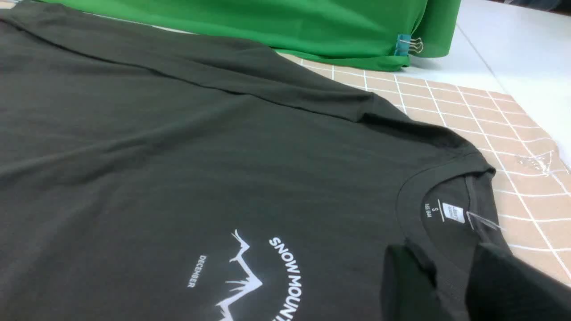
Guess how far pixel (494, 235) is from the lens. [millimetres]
306 millimetres
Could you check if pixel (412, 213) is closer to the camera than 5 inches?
Nope
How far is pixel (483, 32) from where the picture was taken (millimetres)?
939 millimetres
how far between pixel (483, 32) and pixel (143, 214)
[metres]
0.915 metres
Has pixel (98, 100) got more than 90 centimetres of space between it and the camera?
Nope
